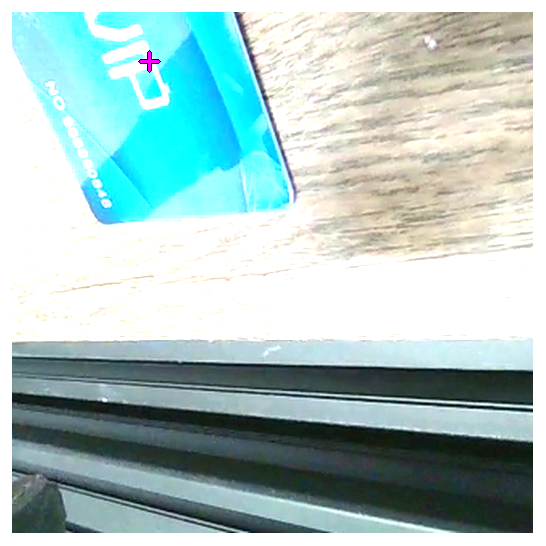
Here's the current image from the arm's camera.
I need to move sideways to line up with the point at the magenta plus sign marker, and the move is 2.6 cm left.
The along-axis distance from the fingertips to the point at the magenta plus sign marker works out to 4.0 cm.
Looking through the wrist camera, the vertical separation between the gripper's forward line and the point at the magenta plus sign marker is 6.1 cm up.
